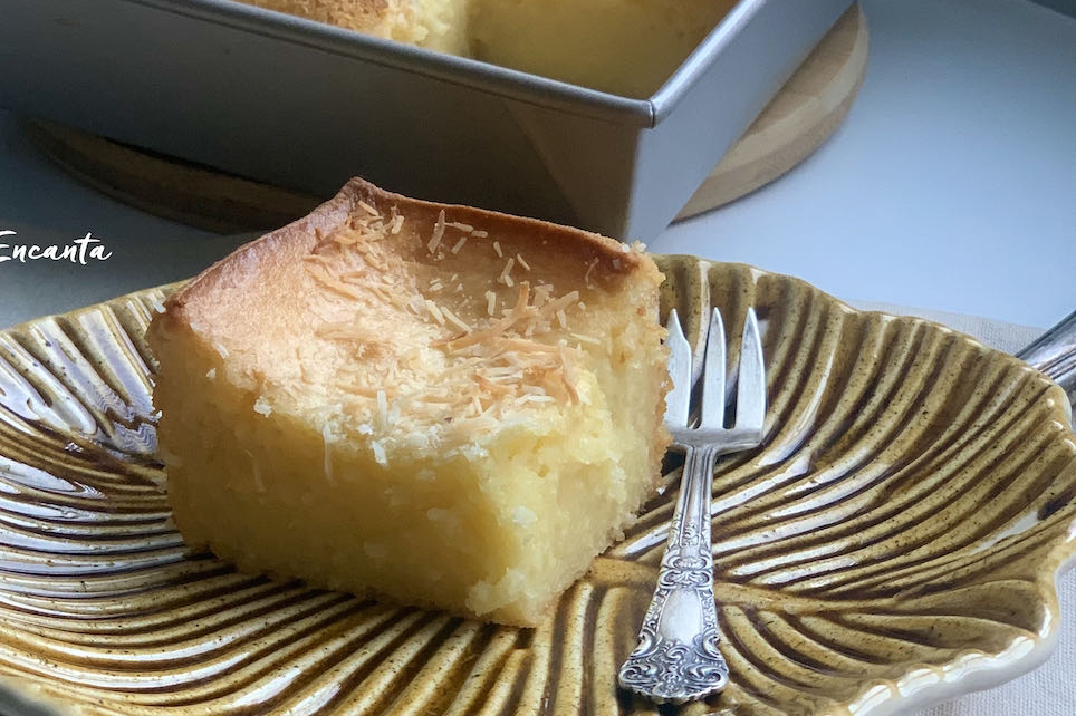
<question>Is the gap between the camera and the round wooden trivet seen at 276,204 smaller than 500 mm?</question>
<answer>No.</answer>
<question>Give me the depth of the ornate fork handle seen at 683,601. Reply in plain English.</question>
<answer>Depth: 442 mm.</answer>
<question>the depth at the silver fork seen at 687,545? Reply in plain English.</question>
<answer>Maybe 463 mm.</answer>
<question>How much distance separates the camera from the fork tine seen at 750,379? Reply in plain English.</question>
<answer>Somewhere near 499 mm.</answer>
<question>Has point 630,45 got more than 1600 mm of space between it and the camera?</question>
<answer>No.</answer>
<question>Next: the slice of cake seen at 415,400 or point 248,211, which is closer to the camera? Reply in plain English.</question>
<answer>The slice of cake seen at 415,400, I think.</answer>
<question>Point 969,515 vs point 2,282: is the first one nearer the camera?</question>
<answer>Yes.</answer>
